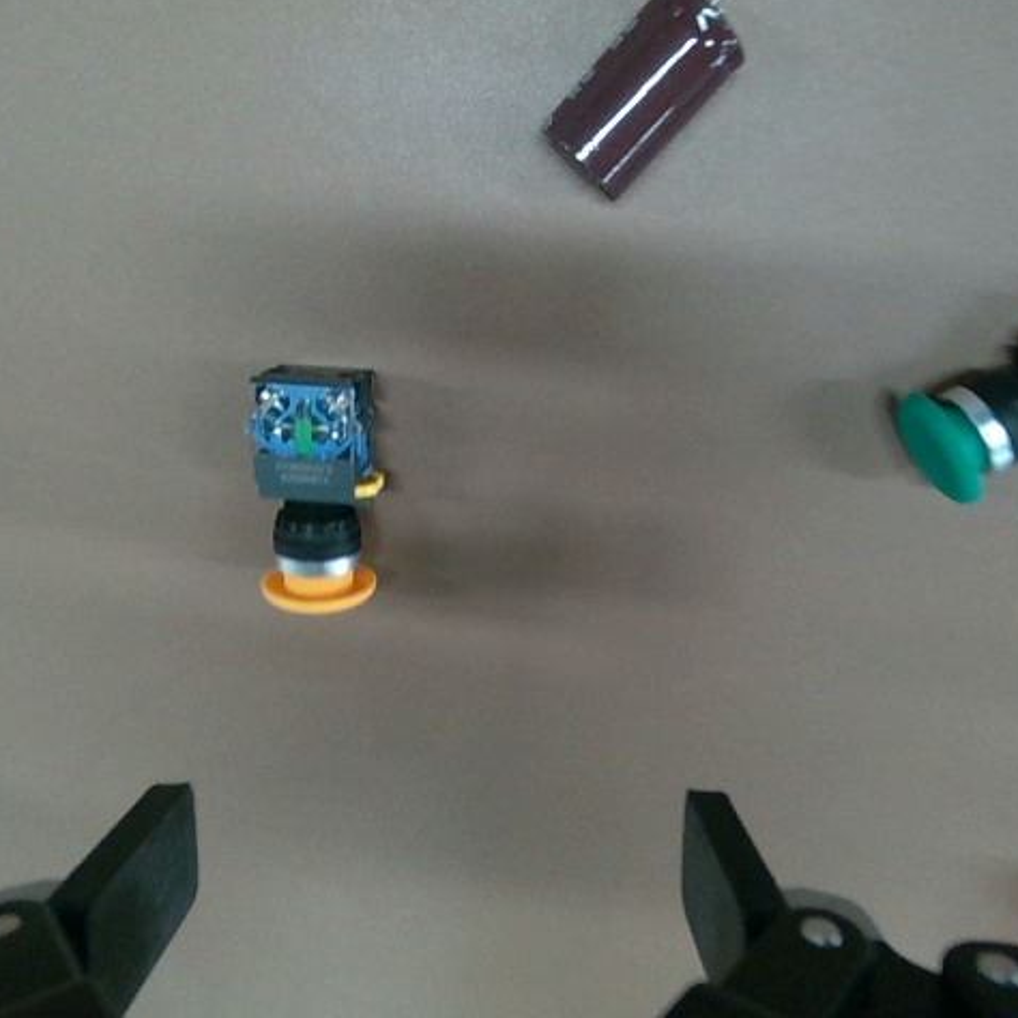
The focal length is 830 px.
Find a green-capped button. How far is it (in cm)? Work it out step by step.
Location: (941, 439)
Edge pixels: (913, 396), (981, 498)
Span in the image = sqrt((981 - 913)^2 + (498 - 396)^2) = 123 px
Actual span: about 3.7 cm
Depth = focal length * actual span / span in the image = 830 * 3.7 / 123 = 25.0 cm
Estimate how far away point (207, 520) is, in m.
0.30
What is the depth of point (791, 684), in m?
0.31
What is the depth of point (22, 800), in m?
0.36
